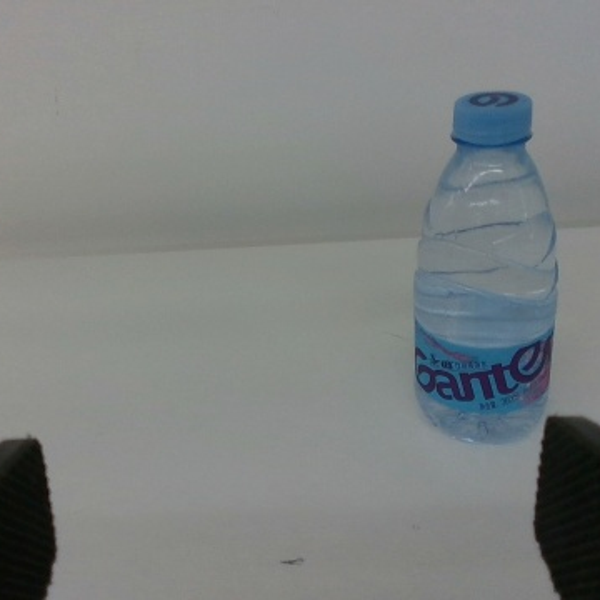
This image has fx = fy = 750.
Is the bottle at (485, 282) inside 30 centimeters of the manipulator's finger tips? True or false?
True.
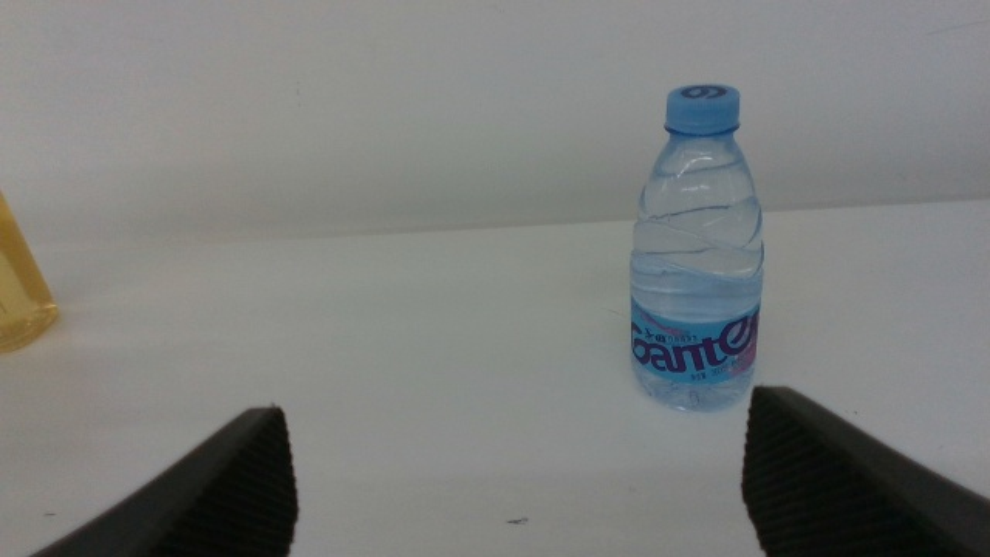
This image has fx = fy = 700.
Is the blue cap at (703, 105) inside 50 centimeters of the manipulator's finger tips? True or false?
True.
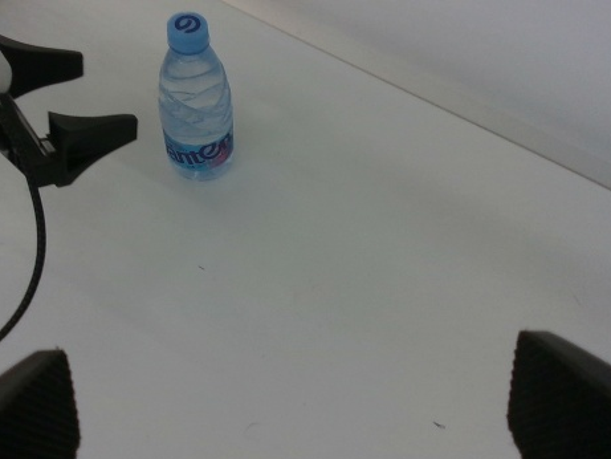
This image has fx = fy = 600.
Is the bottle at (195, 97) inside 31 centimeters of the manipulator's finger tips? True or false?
False.
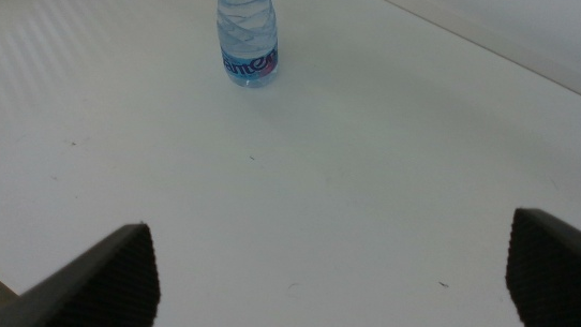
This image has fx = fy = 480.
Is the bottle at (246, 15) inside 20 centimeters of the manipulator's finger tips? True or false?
False.
